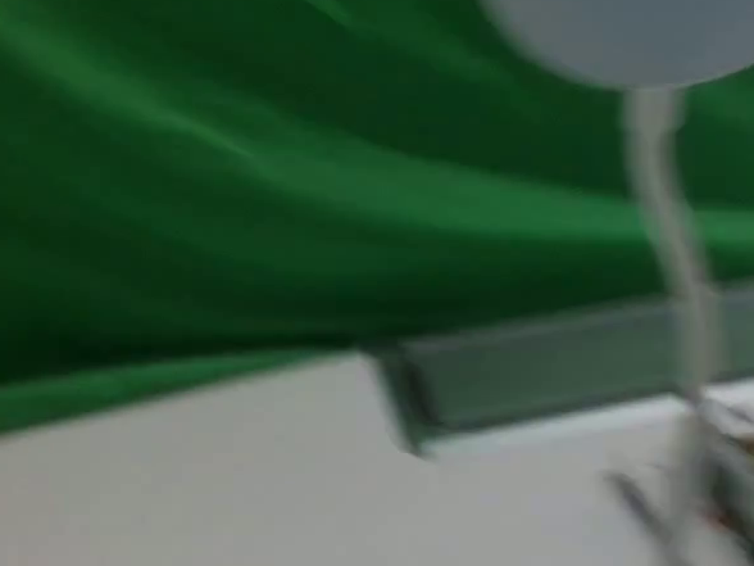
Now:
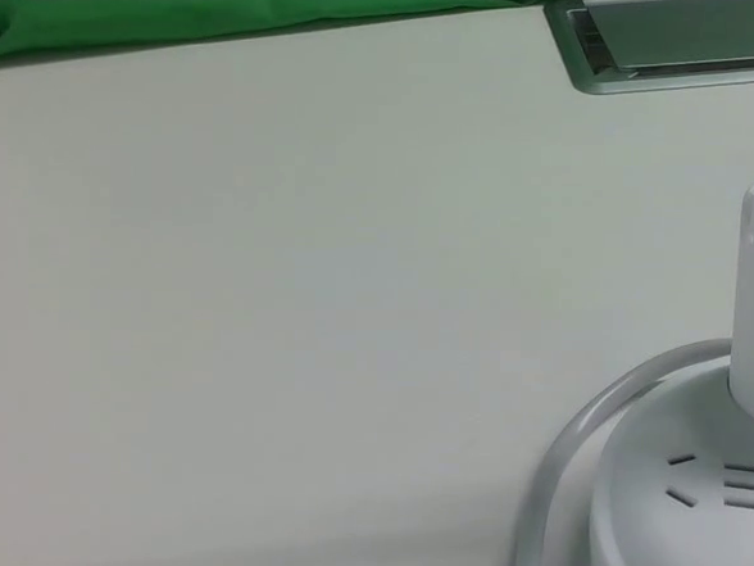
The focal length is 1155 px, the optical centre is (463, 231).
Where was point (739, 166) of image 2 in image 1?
[553, 528]
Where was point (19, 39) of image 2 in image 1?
out of view
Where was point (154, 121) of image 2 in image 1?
[7, 527]
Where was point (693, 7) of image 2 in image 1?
[504, 349]
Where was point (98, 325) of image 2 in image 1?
out of view
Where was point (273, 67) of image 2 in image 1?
[121, 449]
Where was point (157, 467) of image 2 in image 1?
out of view
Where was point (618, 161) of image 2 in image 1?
[447, 533]
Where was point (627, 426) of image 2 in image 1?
out of view
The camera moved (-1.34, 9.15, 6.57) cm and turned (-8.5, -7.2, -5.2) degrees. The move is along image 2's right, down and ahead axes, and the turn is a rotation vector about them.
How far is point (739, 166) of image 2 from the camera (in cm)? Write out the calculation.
Same point in image 1: (553, 528)
Lens distortion: small
Without the rotation = (553, 528) rotated by (8.5, 7.2, 5.2) degrees = (677, 367)
Shift in y = 367 − 166 = 201 px
Pixels from centre = 367 − 231 = 136 px
Depth = (focal length × move down − pixels from centre × move ahead) / shift = (1155 × 9.15 − 136 × 6.57) / 201 = (10568.25 − 893.52) / 201 = 9674.73 / 201 = 48.1 cm
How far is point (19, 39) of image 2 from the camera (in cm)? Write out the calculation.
Same point in image 1: out of view, so can't triangulate
Estimated depth ≈ 60.2 cm
